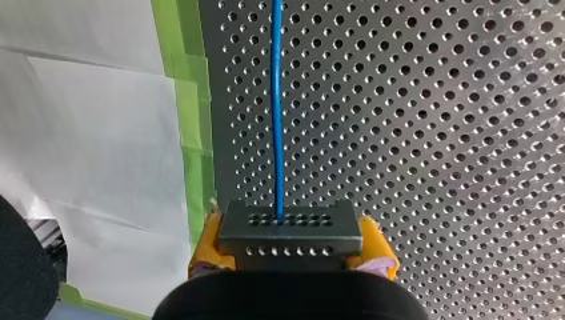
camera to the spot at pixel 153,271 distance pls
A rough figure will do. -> Approx. 62 cm
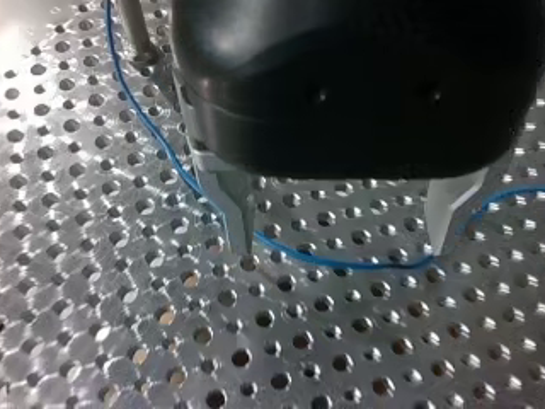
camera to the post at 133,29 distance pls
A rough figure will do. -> Approx. 28 cm
